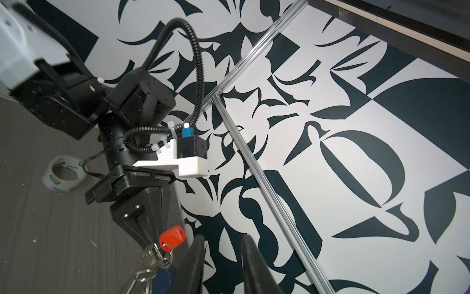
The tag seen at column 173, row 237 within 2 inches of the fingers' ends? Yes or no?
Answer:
No.
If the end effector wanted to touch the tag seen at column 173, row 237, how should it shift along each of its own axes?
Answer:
Left: 2.4 inches, down: 3.8 inches, forward: 3.0 inches.
